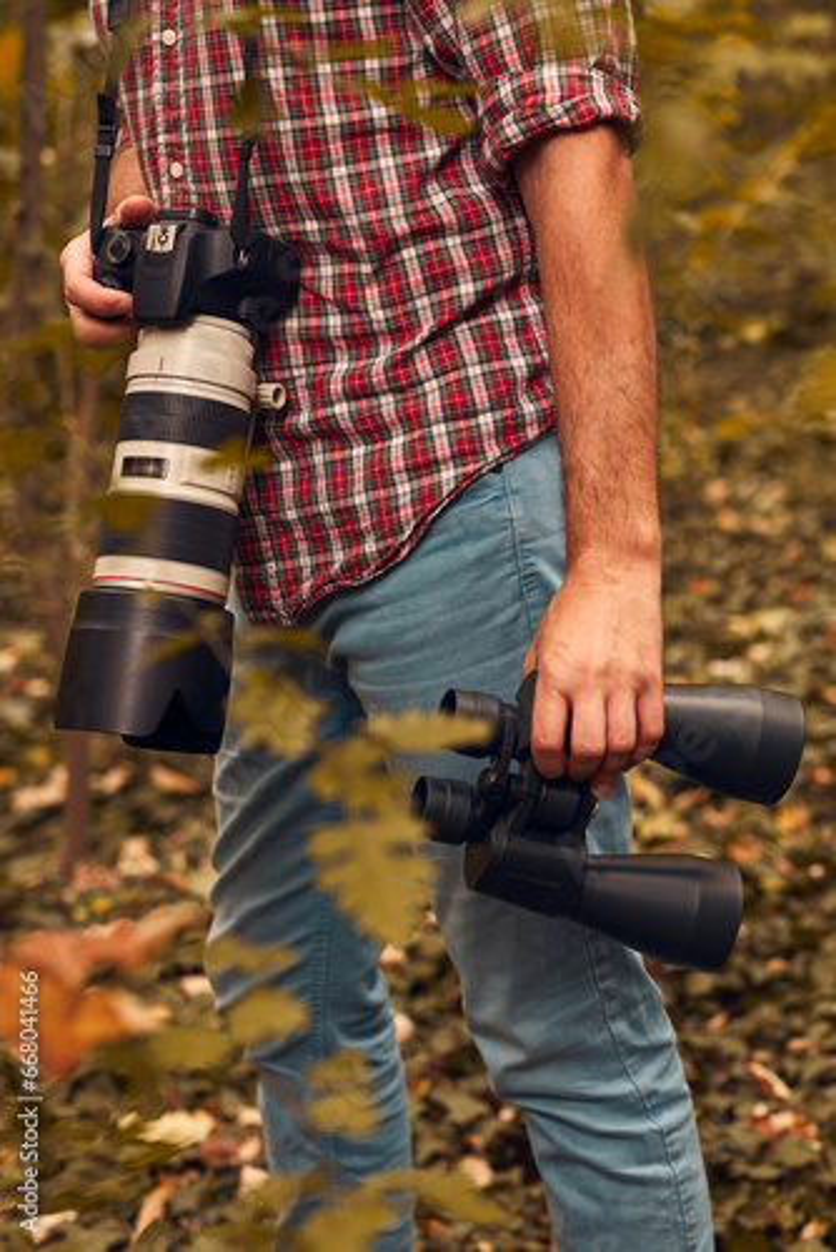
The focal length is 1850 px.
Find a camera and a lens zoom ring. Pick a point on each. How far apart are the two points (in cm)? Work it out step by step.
Camera: pixel (176, 484), depth ≈ 113.0 cm
Lens zoom ring: pixel (176, 534), depth ≈ 113.1 cm
Gap in the image plane ≈ 3.0 cm
Depth gap = 113.1 − 113.0 = 0.1 cm
Distance = √(gap in the image plane² + depth gap²) = √(3.0² + 0.1²) = 3.0 cm
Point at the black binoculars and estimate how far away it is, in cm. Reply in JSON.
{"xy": [559, 815], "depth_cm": 111.4}
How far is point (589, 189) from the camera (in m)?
1.111
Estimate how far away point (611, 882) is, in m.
1.119
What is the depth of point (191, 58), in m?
1.202
